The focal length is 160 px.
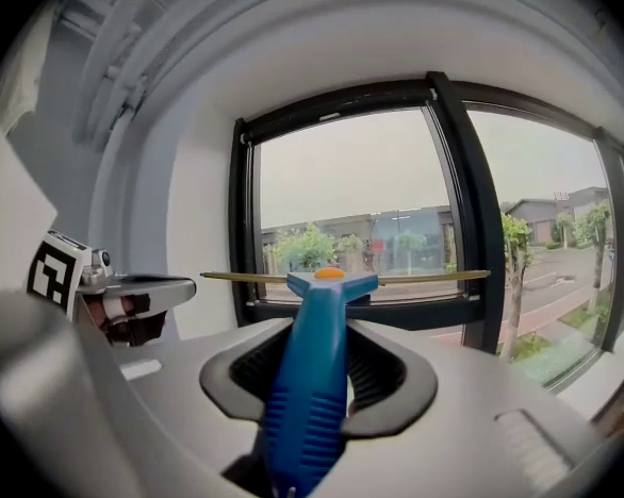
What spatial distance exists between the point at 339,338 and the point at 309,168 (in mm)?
696

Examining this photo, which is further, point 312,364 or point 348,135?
point 348,135

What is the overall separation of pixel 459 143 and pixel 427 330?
0.624 meters

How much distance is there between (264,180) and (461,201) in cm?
79.8

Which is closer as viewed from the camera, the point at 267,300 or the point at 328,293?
the point at 328,293

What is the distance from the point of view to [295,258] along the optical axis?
665mm

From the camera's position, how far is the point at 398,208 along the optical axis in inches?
20.90

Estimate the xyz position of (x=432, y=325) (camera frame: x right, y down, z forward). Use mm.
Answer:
(378, 247, 407)

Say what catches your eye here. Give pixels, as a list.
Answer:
- blue-handled squeegee (309, 400)

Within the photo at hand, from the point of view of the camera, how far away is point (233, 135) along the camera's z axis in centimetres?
62.6

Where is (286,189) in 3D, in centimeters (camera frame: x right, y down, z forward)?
(-11.3, -26.3, 68.6)

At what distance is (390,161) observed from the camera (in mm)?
534

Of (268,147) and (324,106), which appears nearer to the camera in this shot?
(324,106)

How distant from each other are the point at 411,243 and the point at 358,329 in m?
0.549

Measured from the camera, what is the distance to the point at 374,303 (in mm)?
481

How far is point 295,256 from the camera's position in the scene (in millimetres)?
665

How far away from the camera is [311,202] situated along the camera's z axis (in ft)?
2.135

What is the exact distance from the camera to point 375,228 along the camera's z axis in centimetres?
55.9
